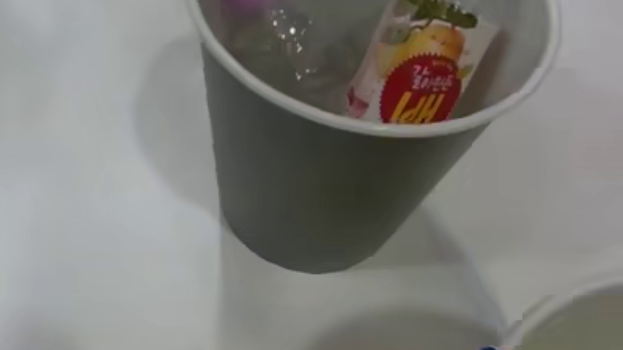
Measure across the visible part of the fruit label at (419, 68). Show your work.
Real size ≈ 6.1 cm
Edge pixels: (371, 42), (461, 91)
Size in the image = sqrt((461 - 371)^2 + (91 - 42)^2) = 102 px
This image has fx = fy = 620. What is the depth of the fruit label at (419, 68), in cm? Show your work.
Depth = focal length * real size / size in the image = 620 * 6.1 / 102 = 37.1 cm
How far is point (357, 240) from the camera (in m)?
0.435
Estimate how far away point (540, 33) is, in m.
0.339
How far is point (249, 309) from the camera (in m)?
0.476
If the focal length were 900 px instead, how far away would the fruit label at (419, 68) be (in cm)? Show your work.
Depth = focal length * real size / size in the image = 900 * 6.1 / 102 = 53.8 cm
